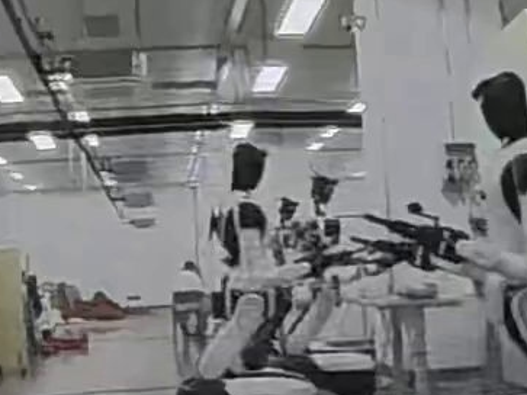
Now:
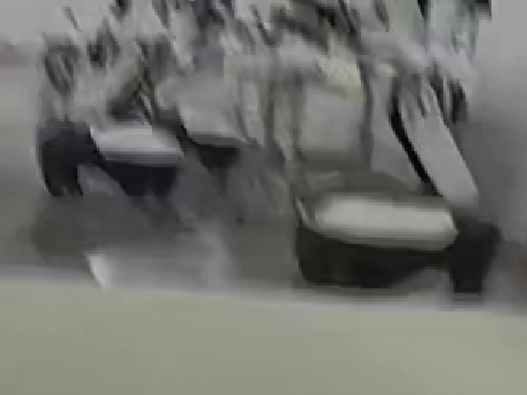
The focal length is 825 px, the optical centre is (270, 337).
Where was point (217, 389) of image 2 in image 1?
out of view
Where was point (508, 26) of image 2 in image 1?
out of view
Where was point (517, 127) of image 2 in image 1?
out of view
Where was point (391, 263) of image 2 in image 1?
out of view
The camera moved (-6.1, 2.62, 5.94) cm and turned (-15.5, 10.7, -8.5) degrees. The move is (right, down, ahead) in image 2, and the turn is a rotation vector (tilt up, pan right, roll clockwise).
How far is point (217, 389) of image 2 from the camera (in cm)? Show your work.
Match in image 1: out of view, so can't triangulate
Depth: about 75.8 cm
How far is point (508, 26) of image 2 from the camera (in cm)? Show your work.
Match in image 1: out of view, so can't triangulate
Depth: about 398.8 cm
